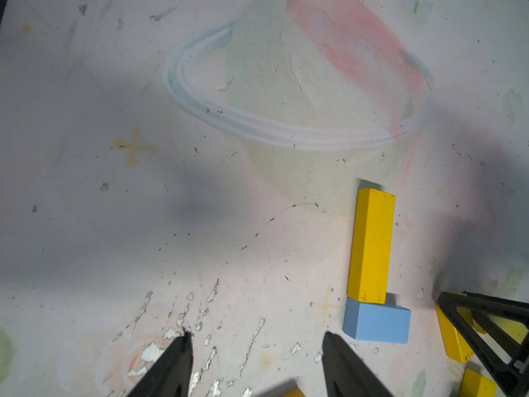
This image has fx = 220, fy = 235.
The straight-line distance between the gripper tips and the short yellow block seen at (459, 352) is 238 millimetres.
Right now, the light blue block seen at (377, 323) is 141 millimetres from the gripper tips.
